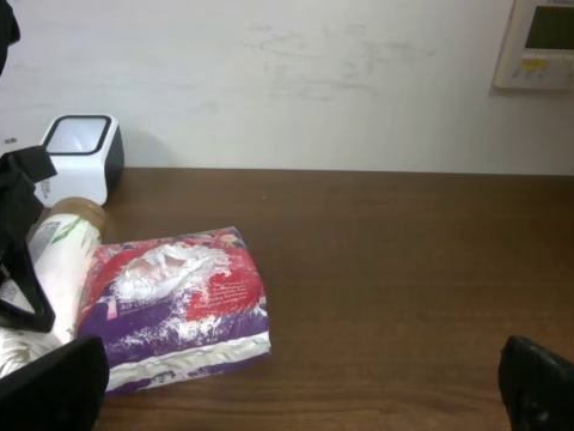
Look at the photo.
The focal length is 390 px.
(1) How far does the camera sit from the point at (348, 252) (centimetres)? Leave out the unit.
Solution: 43.4
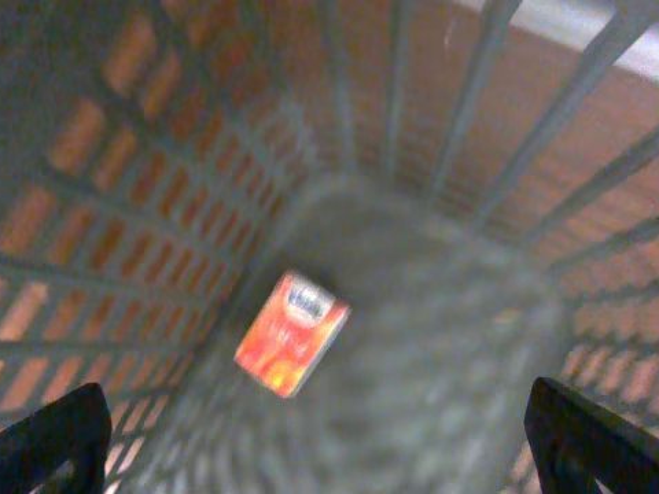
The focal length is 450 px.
(2) How far does the camera sit from the point at (206, 106) (centimetres)? Leave out the unit.
Solution: 21.4
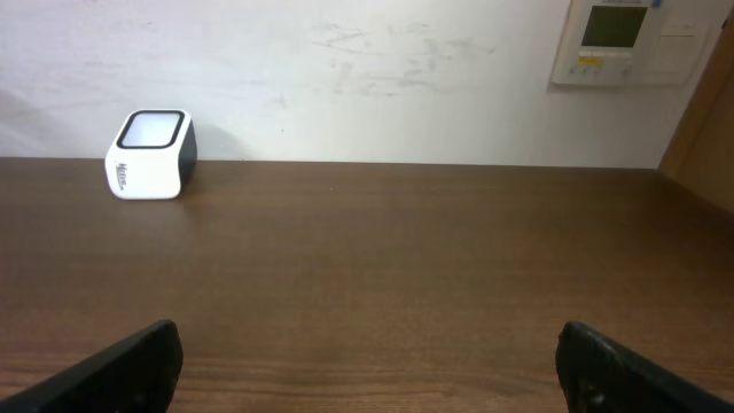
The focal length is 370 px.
(3) How far does the camera sit from the point at (326, 337) (centimetres)? Leave out the unit.
Solution: 30.8
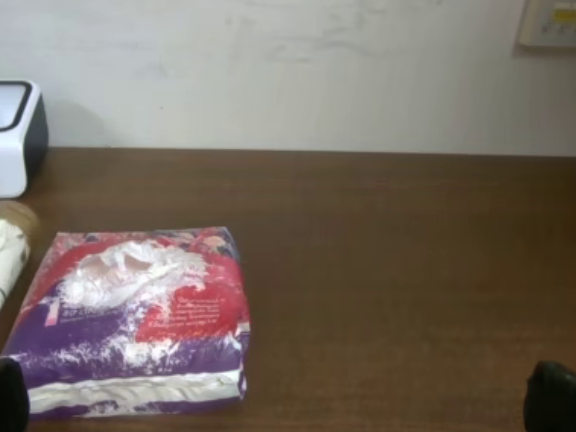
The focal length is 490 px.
(4) How far does the camera sit from the point at (178, 390) (centimetres)? Leave out the unit.
Solution: 26.9
